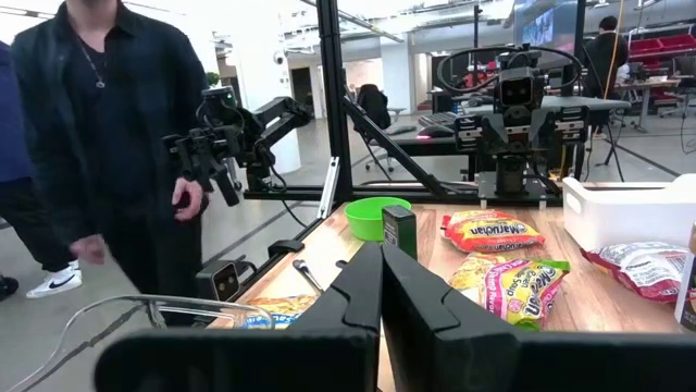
Find the offset of the snack bag near (644, 265) from the fingertip point, expressed in the gripper frame.
To touch the snack bag near (644, 265), the robot must shift its gripper 31.9 centimetres right, 15.1 centimetres down and 24.5 centimetres forward.

Should the hand be moved left or right to match up with the packet near (511, 286)?
Measured against the claw, the packet near (511, 286) lies right.

How much more must the gripper move forward for its fingers to be level with the packet near (511, 286)?
Moving straight along its axis, the tool tip reaches the level of the packet near (511, 286) after 21.4 centimetres.

Compute the up-down displacement of the packet near (511, 286) from the gripper's pointing axis in the gripper's own frame.
In the gripper's frame, the packet near (511, 286) sits relative to its pointing line, up or down, at 15.8 centimetres down.

